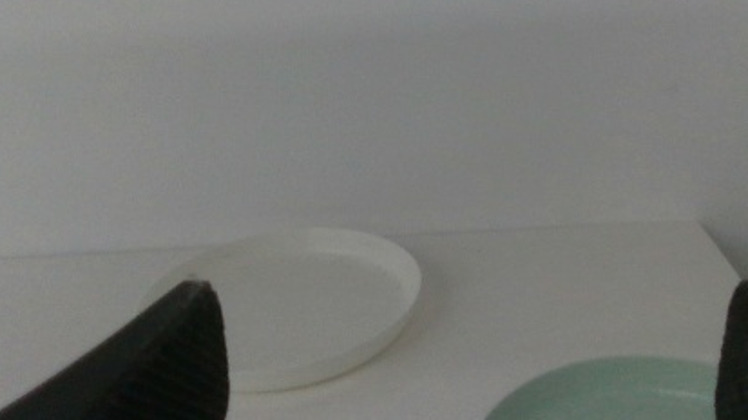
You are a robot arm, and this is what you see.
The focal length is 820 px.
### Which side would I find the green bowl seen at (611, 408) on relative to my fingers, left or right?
Right.

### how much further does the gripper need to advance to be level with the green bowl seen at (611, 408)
Close to 268 millimetres.

